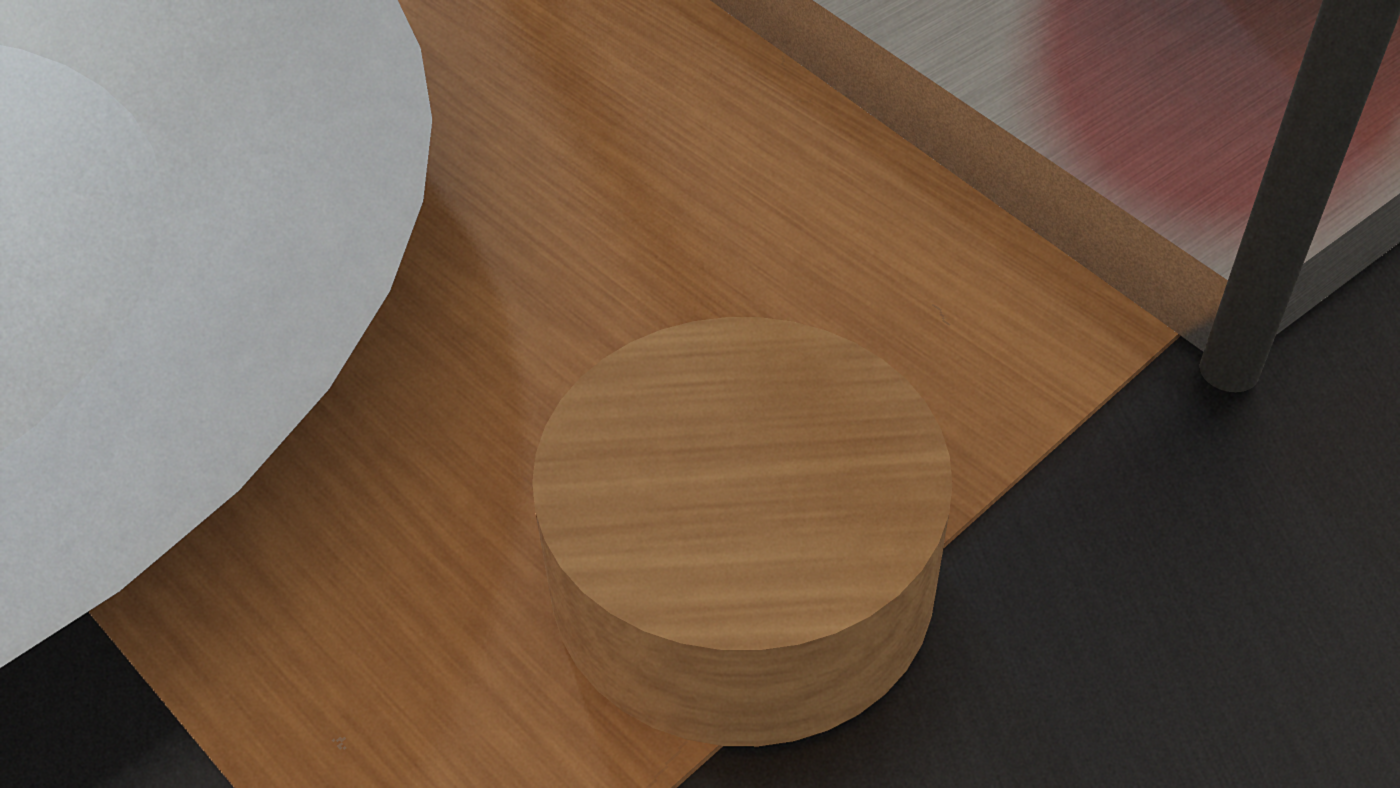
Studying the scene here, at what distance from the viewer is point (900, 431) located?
0.601 feet

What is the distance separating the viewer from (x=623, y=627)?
6.62 inches

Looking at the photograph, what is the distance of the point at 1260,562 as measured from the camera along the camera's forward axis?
197mm

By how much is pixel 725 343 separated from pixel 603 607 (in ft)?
0.136

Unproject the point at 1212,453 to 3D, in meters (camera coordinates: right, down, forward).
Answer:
(0.070, 0.008, 0.209)

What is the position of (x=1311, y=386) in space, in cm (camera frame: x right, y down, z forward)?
(8.6, -0.1, 21.6)

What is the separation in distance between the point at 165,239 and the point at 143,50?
0.149ft

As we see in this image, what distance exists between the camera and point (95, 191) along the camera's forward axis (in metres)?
0.241

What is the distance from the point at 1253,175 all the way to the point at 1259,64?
2.7 centimetres

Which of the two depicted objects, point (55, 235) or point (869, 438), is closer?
point (869, 438)

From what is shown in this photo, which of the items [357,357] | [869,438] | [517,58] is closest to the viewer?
[869,438]

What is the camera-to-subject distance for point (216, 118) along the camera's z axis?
24.6 centimetres

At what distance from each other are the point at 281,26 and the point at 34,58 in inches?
1.89

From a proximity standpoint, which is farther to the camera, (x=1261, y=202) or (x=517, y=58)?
(x=517, y=58)

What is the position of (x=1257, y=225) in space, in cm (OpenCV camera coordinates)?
(7.1, -2.1, 19.4)

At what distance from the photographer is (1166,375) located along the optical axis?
0.218 meters

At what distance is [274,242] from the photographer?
0.725 feet

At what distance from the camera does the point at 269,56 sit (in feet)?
0.816

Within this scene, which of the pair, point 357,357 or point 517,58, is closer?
point 357,357

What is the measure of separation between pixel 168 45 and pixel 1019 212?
14.4 centimetres

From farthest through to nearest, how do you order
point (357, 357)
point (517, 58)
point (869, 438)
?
point (517, 58) > point (357, 357) > point (869, 438)

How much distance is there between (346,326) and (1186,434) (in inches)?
4.52

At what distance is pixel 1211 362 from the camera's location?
213 millimetres
